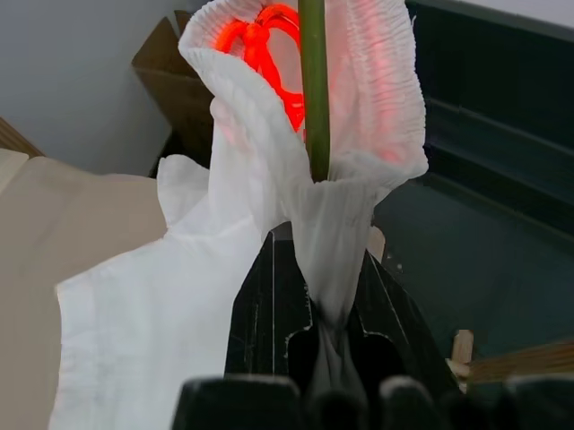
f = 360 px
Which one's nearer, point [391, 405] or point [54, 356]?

point [391, 405]

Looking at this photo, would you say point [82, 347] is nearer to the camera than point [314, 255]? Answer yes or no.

no

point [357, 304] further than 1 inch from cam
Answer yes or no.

yes

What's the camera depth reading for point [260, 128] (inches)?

about 3.1 inches

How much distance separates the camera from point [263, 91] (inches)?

about 3.1 inches

